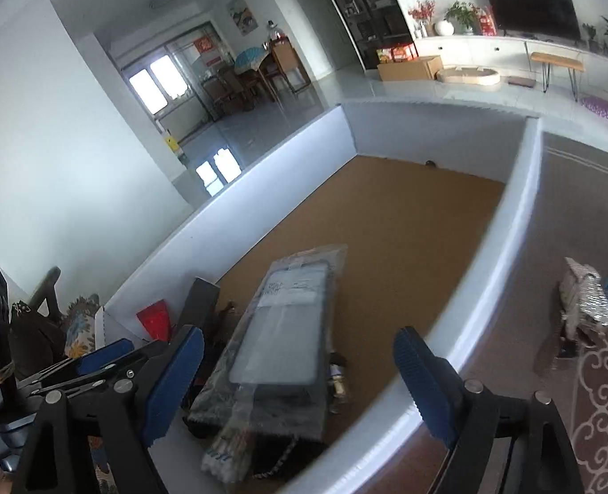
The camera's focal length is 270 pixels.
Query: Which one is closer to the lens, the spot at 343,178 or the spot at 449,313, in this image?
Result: the spot at 449,313
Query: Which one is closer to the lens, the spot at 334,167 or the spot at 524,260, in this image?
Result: the spot at 524,260
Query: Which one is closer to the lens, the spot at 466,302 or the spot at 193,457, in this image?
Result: the spot at 466,302
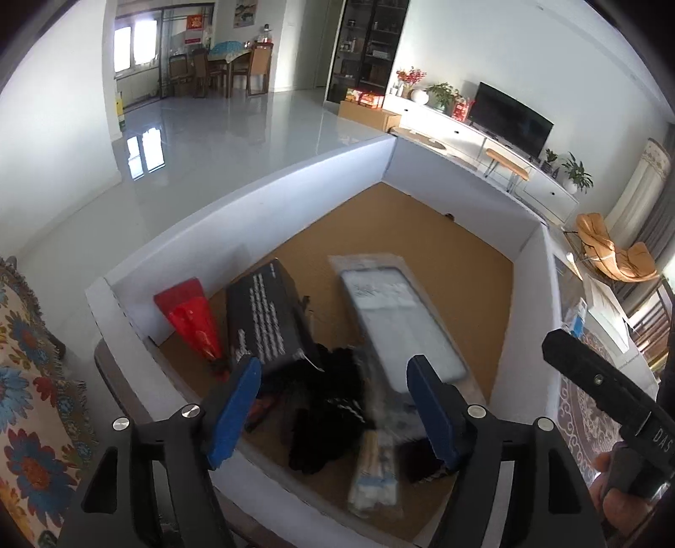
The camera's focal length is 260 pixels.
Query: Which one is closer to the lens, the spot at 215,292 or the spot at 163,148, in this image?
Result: the spot at 215,292
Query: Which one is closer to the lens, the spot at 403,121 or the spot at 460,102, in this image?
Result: the spot at 460,102
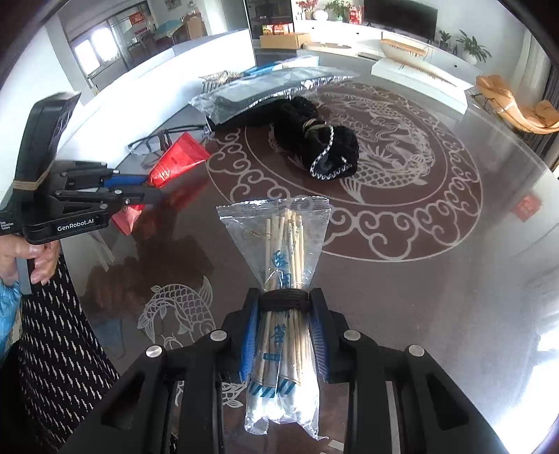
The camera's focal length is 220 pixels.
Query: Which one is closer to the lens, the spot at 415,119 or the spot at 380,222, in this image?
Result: the spot at 380,222
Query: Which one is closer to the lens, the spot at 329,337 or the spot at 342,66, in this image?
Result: the spot at 329,337
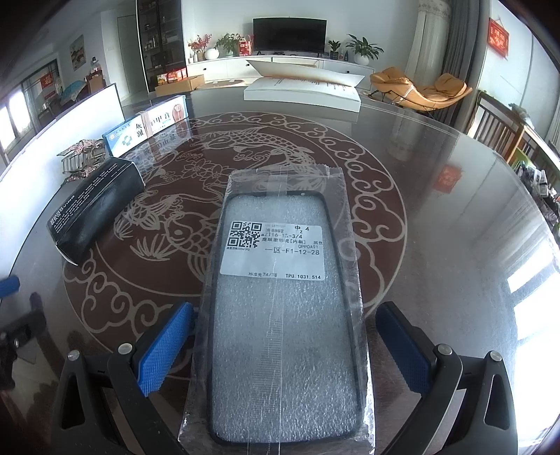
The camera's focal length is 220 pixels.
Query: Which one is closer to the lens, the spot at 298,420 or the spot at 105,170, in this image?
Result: the spot at 298,420
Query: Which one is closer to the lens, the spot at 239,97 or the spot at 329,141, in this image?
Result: the spot at 329,141
